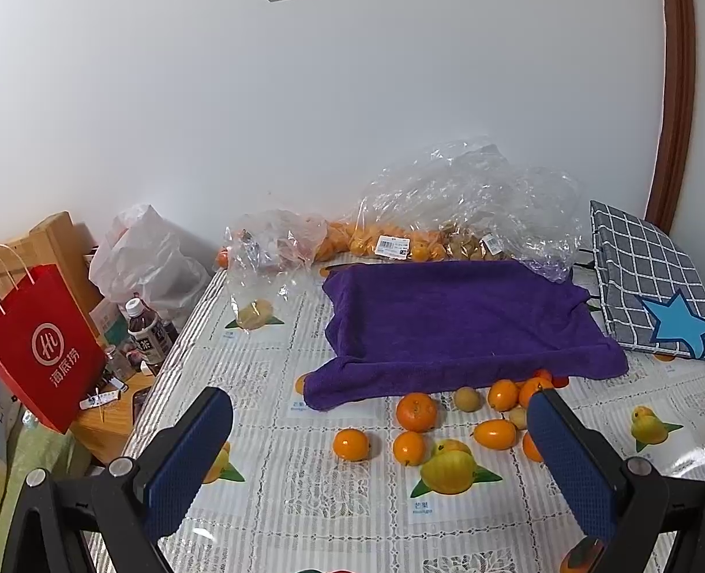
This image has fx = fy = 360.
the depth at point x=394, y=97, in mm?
Point x=394, y=97 sits about 574 mm away.

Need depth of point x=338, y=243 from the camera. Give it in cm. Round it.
Its depth is about 65 cm.

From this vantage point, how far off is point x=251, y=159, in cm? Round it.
65 cm.

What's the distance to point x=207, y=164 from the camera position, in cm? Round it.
The depth is 66 cm.

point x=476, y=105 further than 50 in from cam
No

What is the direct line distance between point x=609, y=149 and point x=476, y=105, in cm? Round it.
Best guess: 32 cm.

